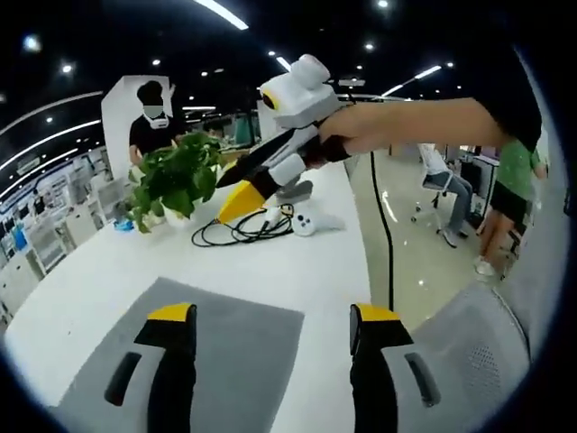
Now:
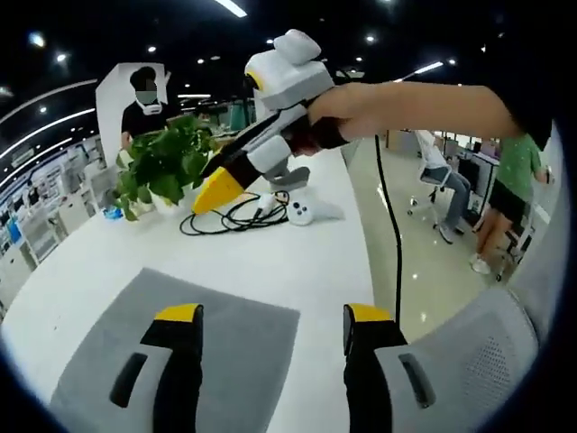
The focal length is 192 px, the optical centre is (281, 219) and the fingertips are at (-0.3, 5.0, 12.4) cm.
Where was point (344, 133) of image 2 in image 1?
[349, 148]
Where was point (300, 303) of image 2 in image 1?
[304, 306]
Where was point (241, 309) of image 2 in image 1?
[248, 312]
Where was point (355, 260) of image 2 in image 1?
[354, 267]
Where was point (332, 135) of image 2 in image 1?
[337, 151]
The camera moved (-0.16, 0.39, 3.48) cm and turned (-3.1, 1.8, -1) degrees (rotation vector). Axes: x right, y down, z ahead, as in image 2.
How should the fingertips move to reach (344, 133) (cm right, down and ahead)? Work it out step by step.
In image 1: (349, 148)
Lens distortion: too large to triangulate
Depth ≈ 17.6 cm
Right of the camera ≈ 6.6 cm
Down from the camera ≈ -8.9 cm
From the fingertips = (right, down, depth) - fingertips = (6.6, -8.9, 17.6) - (-0.3, 5.0, 12.4) = (6.9, -13.9, 5.2) cm
Between the fingers? no
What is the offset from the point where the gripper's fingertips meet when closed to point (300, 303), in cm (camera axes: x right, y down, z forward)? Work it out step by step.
In image 1: (304, 306)
Lens distortion: small
Without the rotation = (304, 306) rotated by (3.1, -1.8, 1) degrees = (296, 294)
Parallax in y = 294 - 303 = -9 px, too small to triangulate
Depth ≈ 26.0 cm
Right of the camera ≈ 2.9 cm
Down from the camera ≈ 12.3 cm
From the fingertips = (right, down, depth) - fingertips = (2.9, 12.3, 26.0) - (-0.3, 5.0, 12.4) = (3.2, 7.3, 13.6) cm
Between the fingers? no
